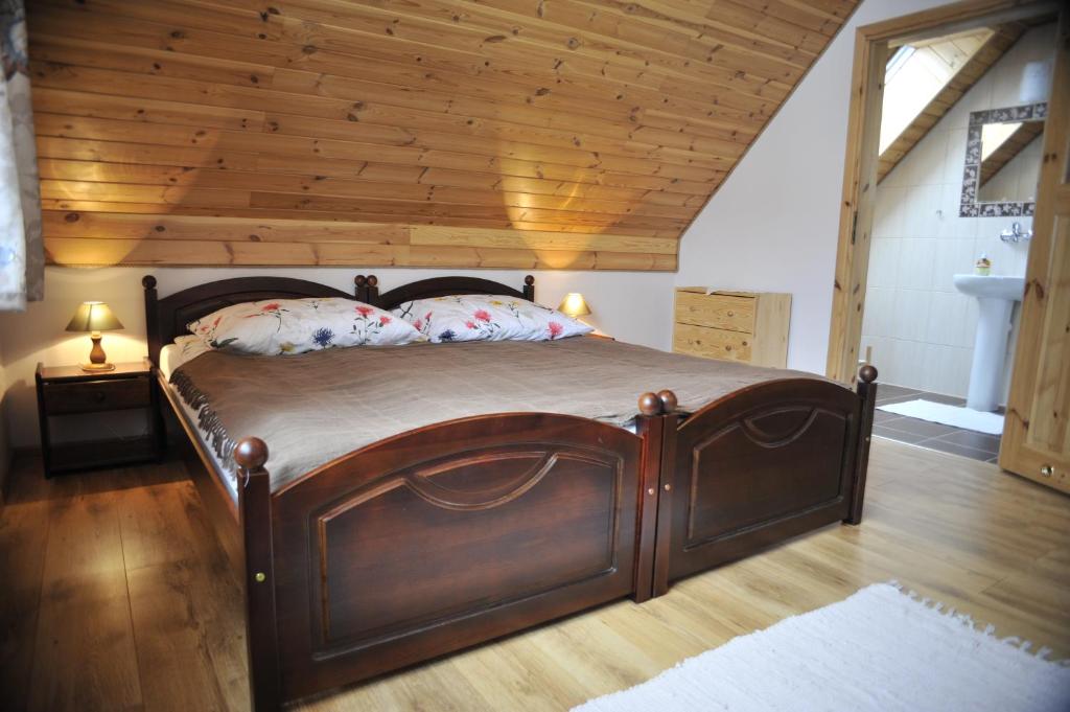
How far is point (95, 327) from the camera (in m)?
2.906
